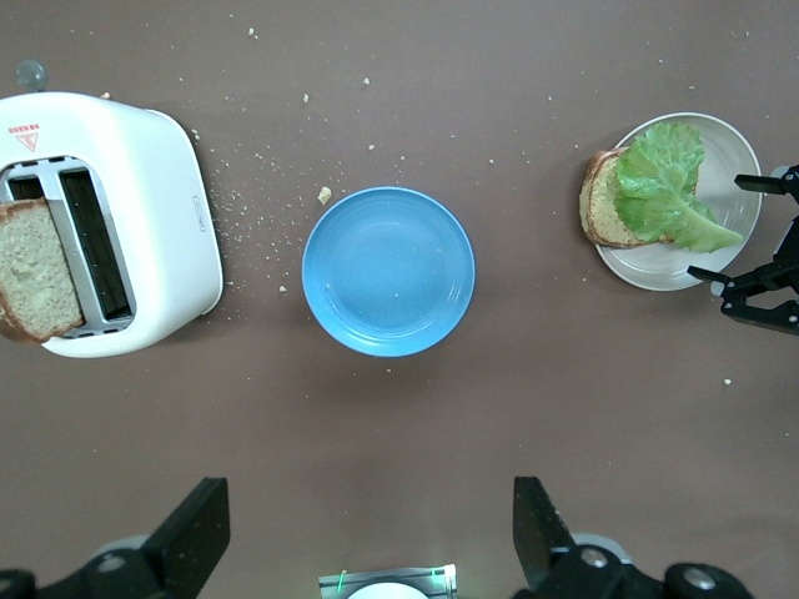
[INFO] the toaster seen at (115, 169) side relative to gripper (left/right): left
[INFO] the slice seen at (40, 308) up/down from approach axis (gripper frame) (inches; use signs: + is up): 1.6
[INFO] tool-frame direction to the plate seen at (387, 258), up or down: up
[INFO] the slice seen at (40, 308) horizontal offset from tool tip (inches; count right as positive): -10.8
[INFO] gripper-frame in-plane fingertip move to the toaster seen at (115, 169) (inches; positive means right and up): (-8.8, 6.0)
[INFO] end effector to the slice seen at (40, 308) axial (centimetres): 21.6
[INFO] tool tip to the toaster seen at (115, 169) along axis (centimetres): 24.0
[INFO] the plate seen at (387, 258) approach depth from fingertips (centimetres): 41.5
